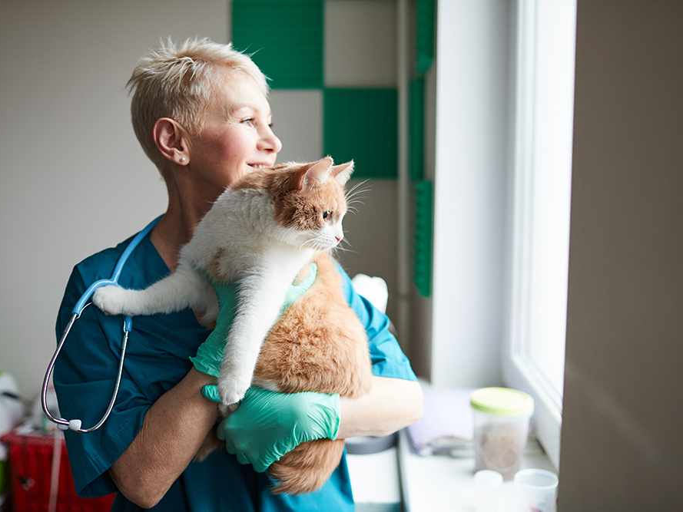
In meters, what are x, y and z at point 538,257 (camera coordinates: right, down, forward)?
(0.70, 0.01, 1.75)

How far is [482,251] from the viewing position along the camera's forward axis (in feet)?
6.31

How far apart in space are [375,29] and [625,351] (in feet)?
7.81

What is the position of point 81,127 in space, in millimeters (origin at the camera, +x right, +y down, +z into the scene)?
(-1350, -667, 2571)

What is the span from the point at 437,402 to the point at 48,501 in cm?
190

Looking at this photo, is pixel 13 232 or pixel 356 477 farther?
pixel 13 232

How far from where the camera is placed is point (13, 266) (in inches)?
105

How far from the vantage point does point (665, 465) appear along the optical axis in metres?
0.39

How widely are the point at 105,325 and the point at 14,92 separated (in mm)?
2286

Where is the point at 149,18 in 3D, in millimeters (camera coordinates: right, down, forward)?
(-973, -1207, 2505)

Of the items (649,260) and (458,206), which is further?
(458,206)

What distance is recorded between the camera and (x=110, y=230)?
2624 millimetres

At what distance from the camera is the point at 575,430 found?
1.73 feet

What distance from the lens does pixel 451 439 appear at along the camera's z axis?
5.37 ft

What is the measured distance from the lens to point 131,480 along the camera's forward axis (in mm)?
866

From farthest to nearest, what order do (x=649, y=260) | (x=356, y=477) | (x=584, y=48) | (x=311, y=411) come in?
(x=356, y=477) > (x=311, y=411) > (x=584, y=48) > (x=649, y=260)

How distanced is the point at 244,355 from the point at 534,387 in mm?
1198

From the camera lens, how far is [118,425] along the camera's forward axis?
34.2 inches

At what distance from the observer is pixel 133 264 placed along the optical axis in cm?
103

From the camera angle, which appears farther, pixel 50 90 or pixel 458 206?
pixel 50 90

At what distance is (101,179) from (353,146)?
4.37ft

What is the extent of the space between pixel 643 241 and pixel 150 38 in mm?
2670

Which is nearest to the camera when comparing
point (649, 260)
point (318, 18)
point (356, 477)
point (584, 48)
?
point (649, 260)
